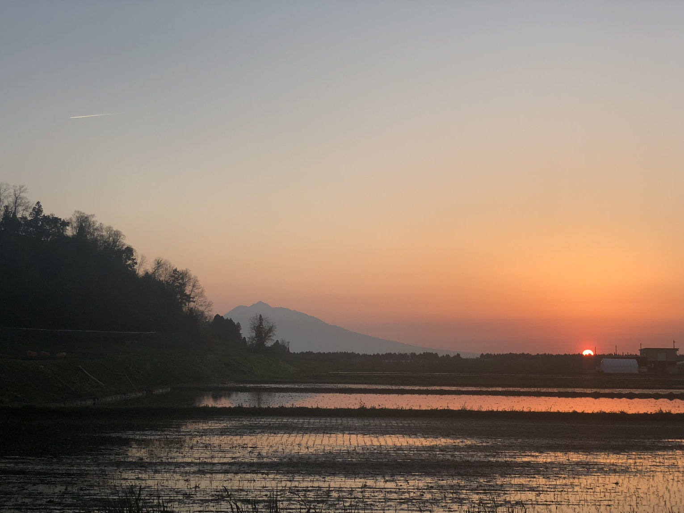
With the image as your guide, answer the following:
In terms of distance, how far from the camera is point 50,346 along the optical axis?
49.2 meters

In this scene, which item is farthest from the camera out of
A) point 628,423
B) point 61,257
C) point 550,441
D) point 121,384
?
point 61,257

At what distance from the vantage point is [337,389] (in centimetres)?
4272

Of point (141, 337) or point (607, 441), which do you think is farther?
point (141, 337)

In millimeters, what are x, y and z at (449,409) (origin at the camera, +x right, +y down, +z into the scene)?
(5454, 7806, 28031)

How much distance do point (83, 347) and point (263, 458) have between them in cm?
3932

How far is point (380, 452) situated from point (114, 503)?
10.1 m

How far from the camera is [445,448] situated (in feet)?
62.5

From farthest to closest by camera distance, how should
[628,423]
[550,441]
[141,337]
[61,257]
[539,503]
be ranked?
1. [61,257]
2. [141,337]
3. [628,423]
4. [550,441]
5. [539,503]

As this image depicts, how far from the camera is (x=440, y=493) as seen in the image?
13281 millimetres

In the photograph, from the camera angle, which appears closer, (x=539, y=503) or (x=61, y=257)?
(x=539, y=503)

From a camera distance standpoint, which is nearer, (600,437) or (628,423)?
(600,437)

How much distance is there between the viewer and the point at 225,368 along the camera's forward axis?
200 ft

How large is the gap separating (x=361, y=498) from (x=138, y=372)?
3624 cm

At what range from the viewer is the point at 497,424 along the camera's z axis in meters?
25.0

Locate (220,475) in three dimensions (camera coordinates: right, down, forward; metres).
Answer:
(-3.24, 5.82, 14.63)

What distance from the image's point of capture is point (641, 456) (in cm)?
1830

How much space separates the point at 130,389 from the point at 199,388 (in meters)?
6.27

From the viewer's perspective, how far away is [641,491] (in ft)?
45.6

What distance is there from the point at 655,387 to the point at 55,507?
49623mm

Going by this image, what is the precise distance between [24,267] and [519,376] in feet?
200

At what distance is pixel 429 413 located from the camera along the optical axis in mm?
27734

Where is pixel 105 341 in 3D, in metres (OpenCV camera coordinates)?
(-24.70, 8.85, 57.59)
